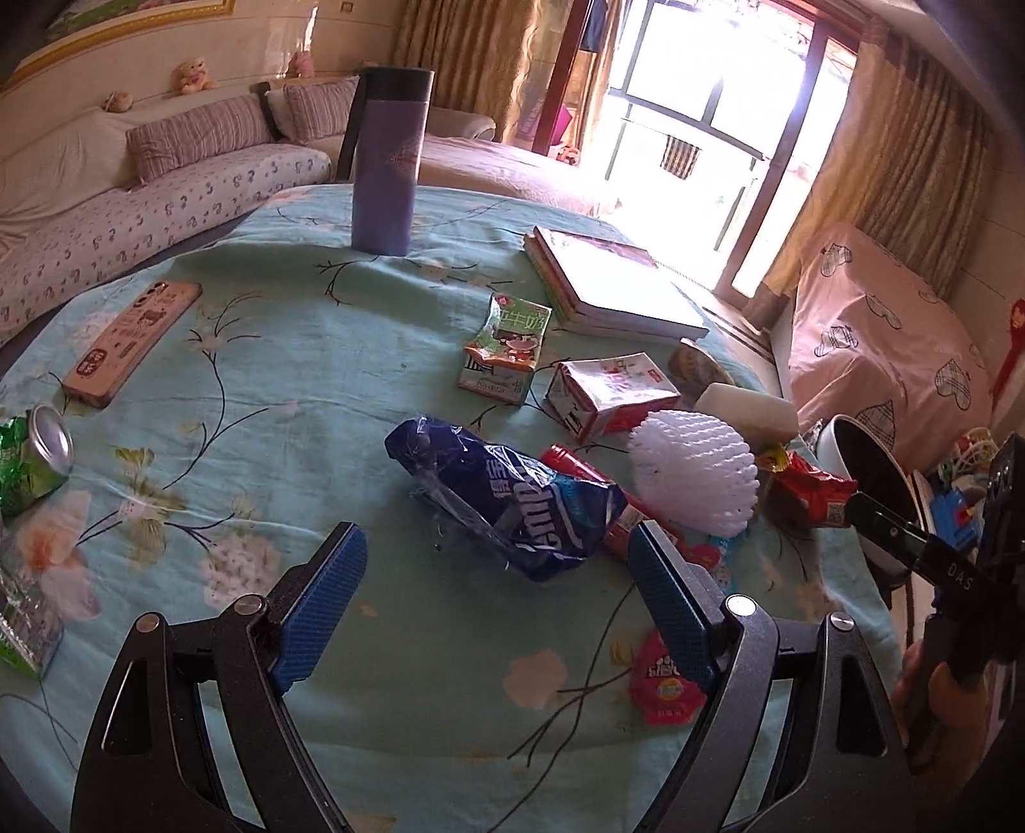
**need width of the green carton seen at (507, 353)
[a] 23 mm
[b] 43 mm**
b

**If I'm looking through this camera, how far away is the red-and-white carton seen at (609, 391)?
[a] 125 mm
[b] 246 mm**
b

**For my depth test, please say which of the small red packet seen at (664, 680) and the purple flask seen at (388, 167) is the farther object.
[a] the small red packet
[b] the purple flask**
b

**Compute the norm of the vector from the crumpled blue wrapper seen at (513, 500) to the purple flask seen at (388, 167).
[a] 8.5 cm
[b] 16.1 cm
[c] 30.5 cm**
c

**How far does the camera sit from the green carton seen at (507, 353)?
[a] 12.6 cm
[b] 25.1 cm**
b

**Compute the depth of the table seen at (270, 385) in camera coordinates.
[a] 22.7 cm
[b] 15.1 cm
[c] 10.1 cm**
a

